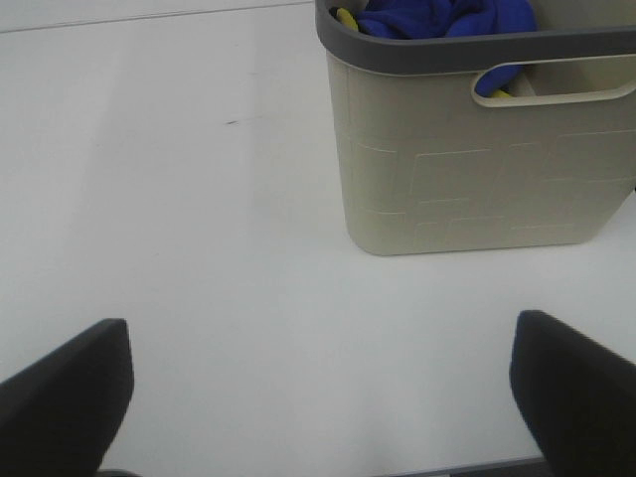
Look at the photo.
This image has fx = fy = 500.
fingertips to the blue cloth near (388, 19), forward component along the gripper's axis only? 0.413 m
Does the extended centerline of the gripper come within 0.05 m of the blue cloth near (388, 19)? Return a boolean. false
